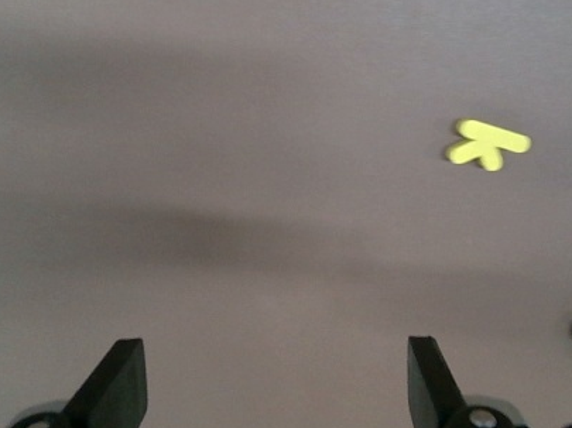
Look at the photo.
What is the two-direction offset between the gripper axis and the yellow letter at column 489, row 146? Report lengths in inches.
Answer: Aligning the claw with the yellow letter at column 489, row 146 in the gripper frame takes 3.7 inches to the right and 2.1 inches up.
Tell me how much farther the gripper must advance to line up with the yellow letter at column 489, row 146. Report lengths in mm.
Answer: Looks like 99 millimeters.
